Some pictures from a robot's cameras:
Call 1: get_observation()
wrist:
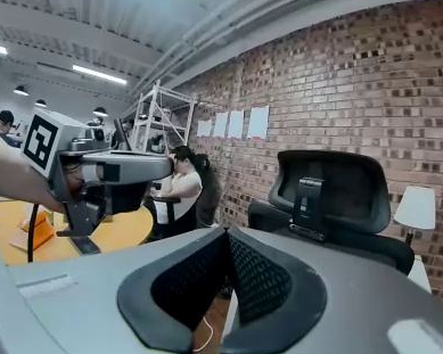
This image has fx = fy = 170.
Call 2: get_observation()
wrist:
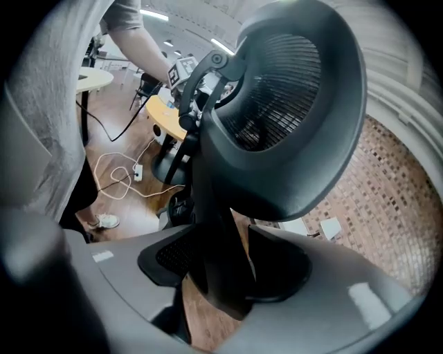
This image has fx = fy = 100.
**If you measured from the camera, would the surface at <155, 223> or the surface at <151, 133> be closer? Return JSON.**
{"answer": "surface at <155, 223>"}

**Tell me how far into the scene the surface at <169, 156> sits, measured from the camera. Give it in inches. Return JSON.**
{"answer_in": 56.0}

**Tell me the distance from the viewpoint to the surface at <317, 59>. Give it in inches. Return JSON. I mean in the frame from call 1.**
{"answer_in": 39.3}

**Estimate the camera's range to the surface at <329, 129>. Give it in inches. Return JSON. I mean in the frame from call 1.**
{"answer_in": 38.6}

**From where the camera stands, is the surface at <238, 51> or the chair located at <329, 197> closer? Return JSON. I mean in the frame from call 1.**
{"answer": "chair located at <329, 197>"}

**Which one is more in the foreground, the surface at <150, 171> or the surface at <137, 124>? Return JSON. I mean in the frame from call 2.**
{"answer": "surface at <150, 171>"}

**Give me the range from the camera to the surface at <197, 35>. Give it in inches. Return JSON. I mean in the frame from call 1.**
{"answer_in": 66.3}

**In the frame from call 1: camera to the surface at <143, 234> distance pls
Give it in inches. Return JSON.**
{"answer_in": 28.8}

